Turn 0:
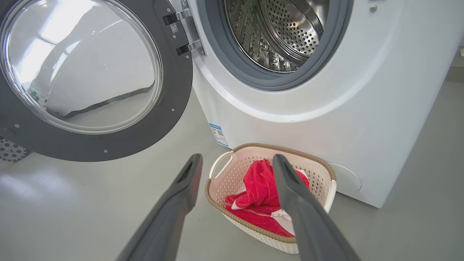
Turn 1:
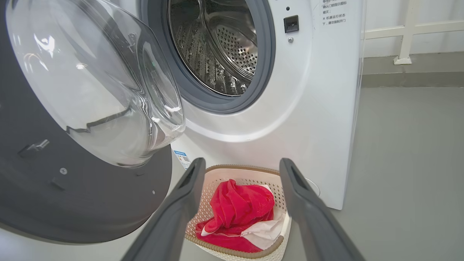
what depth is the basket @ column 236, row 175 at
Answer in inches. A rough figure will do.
22 inches.
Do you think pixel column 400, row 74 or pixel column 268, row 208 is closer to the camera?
Pixel column 268, row 208.
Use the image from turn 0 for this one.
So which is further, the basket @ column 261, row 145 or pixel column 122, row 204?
Pixel column 122, row 204.
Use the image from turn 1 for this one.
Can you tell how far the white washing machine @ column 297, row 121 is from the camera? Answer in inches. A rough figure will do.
15 inches.
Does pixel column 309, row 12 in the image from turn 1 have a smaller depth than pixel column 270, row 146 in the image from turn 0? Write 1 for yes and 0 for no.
1
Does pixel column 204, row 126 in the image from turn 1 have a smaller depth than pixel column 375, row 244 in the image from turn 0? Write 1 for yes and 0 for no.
0
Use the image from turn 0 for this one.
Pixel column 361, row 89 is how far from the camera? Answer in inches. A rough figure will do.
12 inches.
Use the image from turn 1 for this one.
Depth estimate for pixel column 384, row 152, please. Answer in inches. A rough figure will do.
24 inches.
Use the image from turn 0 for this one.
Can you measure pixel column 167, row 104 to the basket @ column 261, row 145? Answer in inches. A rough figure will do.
12 inches.
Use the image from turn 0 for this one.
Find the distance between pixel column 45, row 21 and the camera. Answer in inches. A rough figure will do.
14 inches.
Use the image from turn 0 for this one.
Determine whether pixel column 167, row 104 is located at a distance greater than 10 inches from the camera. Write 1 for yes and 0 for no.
1
